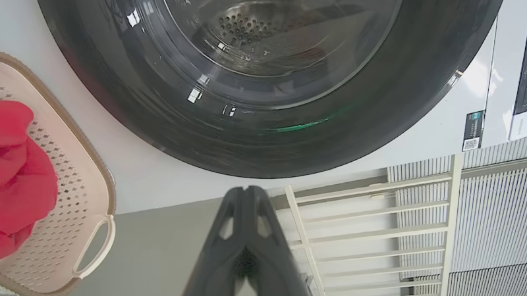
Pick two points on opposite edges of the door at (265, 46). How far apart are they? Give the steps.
Physical size ≈ 47.2 cm
Endpoints: (58, 46), (480, 46)
Size in pixels = 480 − 58 = 422 px
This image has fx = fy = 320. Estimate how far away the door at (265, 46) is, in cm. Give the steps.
Depth = focal length × physical size ÷ size in pixels = 320 × 47.2 ÷ 422 = 35.8 cm
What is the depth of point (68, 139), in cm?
49.5
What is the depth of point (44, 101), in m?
0.452
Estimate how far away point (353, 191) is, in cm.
165.4
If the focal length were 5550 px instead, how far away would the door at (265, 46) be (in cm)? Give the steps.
Depth = focal length × physical size ÷ size in pixels = 5550 × 47.2 ÷ 422 = 620.8 cm
